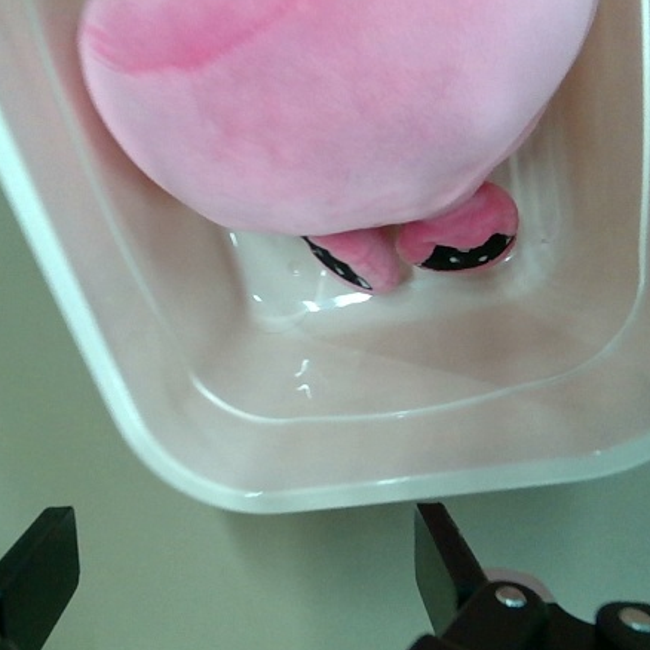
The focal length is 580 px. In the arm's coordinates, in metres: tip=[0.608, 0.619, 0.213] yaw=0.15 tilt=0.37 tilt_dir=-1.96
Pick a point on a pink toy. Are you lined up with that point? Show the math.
Pink toy: at (334, 97)
Spot straight below the gripper: (320, 289)
Error right in the image ~ 0.016 m
Error up in the image ~ 0.108 m
Image right, in the arm's axes = (cos(yaw), sin(yaw)) = (cos(0.15), sin(0.15)) = (0.989, 0.149)
Image up, in the arm's axes = (-sin(yaw), cos(yaw)) = (-0.149, 0.989)
Move = error right * image right + error up * image up = 0.016 * (0.989, 0.149) + 0.108 * (-0.149, 0.989) = (0.000, 0.109) m
New position = tip + move = (0.608, 0.619) + (0.000, 0.109) = (0.608, 0.728) m
Length of the move = sqrt(0.000**2 + 0.109**2) = 0.109 m
Lined up (within 0.02 m)? 0.109 >= 0.02, so no
